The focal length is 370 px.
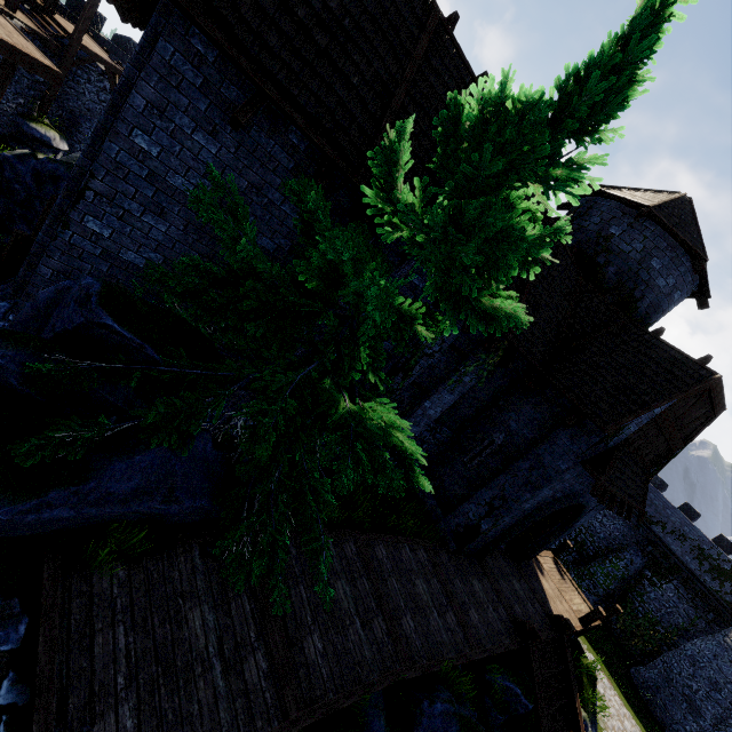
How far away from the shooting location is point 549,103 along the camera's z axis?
3662mm

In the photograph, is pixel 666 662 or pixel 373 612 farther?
pixel 666 662

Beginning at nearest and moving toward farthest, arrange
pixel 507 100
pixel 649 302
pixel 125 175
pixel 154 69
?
pixel 507 100 < pixel 154 69 < pixel 125 175 < pixel 649 302

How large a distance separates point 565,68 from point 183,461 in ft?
19.3

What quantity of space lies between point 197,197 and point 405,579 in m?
9.23

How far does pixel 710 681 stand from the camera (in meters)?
22.8

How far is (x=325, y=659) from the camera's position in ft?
20.0

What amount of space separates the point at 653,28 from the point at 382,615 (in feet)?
33.3

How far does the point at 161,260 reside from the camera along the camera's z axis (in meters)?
6.25

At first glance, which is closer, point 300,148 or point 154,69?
point 154,69

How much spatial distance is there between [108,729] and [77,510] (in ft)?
7.82

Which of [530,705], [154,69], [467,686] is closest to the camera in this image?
[154,69]

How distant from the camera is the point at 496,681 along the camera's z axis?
8.53 meters

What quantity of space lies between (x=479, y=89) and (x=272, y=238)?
4.15 meters

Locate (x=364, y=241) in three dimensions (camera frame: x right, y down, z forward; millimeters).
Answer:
(-27, -1950, 5750)

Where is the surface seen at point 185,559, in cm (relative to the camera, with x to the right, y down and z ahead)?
(-281, 302, 570)

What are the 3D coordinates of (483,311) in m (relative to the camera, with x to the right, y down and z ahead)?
(1.53, -0.71, 4.77)

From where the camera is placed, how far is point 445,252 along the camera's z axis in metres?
3.87

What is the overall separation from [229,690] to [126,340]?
4.74 metres

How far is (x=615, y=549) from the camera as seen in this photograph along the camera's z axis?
3139 centimetres

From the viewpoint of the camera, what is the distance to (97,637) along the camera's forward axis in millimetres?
4336

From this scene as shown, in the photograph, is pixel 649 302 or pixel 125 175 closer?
pixel 125 175

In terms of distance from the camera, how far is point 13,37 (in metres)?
13.4
